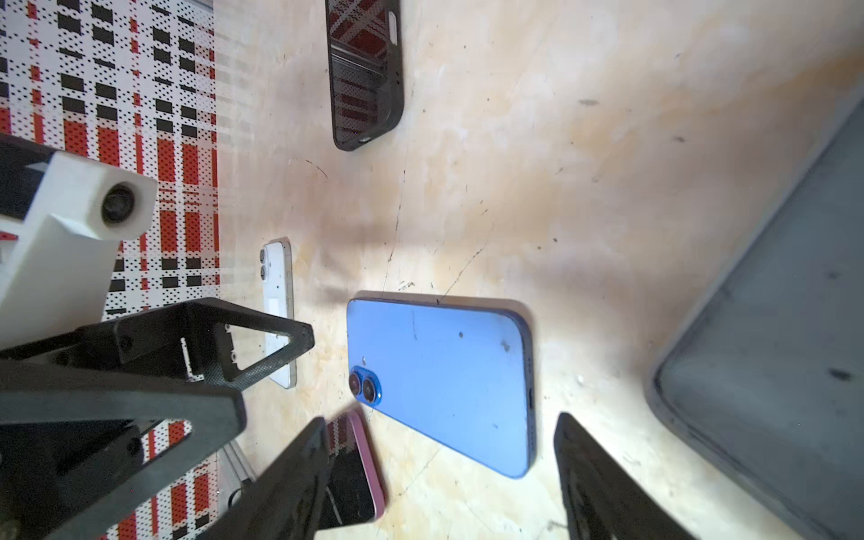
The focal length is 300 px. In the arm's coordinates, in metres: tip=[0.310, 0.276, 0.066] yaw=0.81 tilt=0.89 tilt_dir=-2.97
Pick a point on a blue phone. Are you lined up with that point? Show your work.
Blue phone: at (439, 362)
Where the gripper would land if lowered vertically: (520, 388)
Error right in the picture: about -0.048 m
Error up in the picture: about 0.001 m
Picture right, in the arm's axes = (cos(yaw), sin(yaw)) = (cos(0.81), sin(0.81)) = (0.689, 0.724)
Picture up, in the arm's axes = (-sin(yaw), cos(yaw)) = (-0.724, 0.689)
Move = error right * picture right + error up * picture up = -0.048 * (0.689, 0.724) + 0.001 * (-0.724, 0.689) = (-0.034, -0.034) m
New position = tip + move = (0.310, 0.276) + (-0.034, -0.034) = (0.276, 0.242) m
Length of the move = sqrt((-0.034)^2 + (-0.034)^2) = 0.048 m
Lined up (within 0.02 m)? 0.048 >= 0.02, so no
